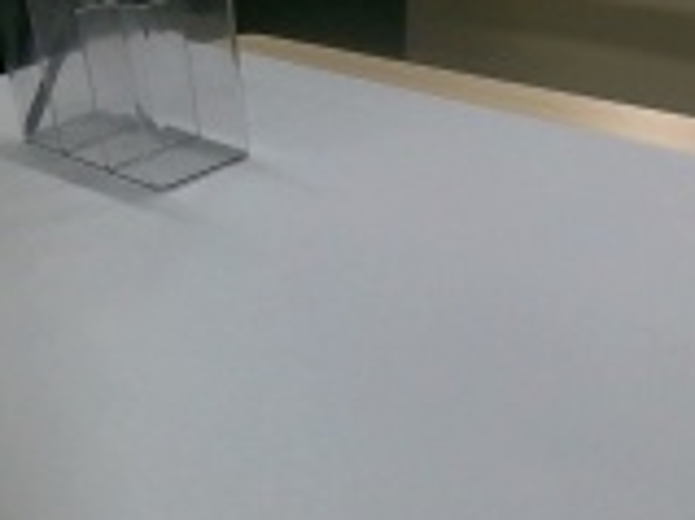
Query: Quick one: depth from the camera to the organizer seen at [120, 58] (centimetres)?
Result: About 42.6 centimetres.
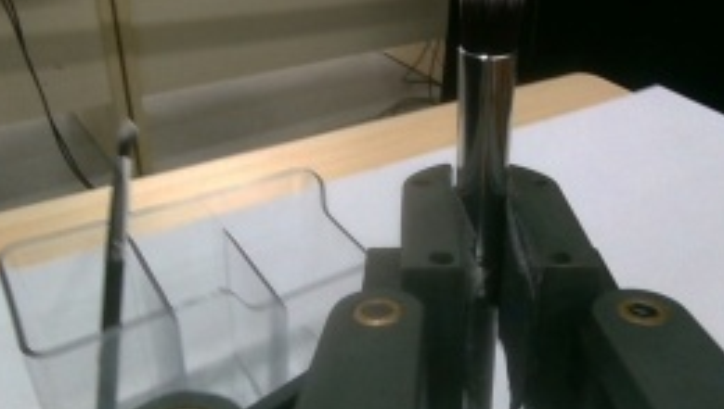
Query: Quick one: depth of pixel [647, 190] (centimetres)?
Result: About 48.4 centimetres.
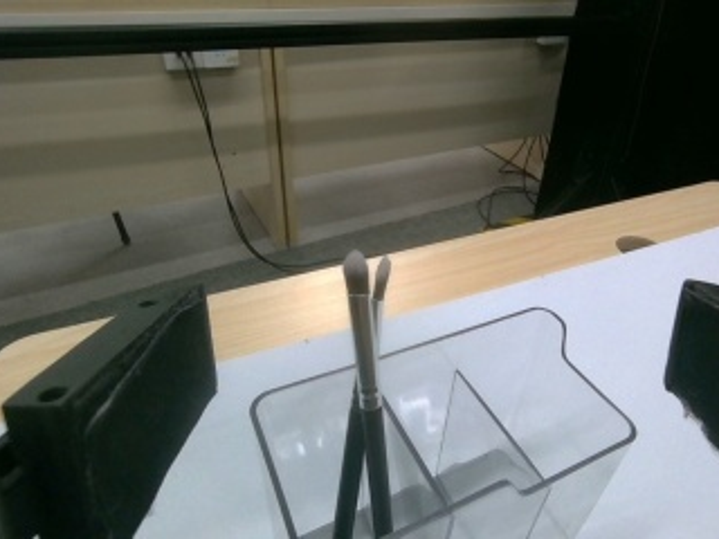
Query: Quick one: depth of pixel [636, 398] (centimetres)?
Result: About 29.2 centimetres.
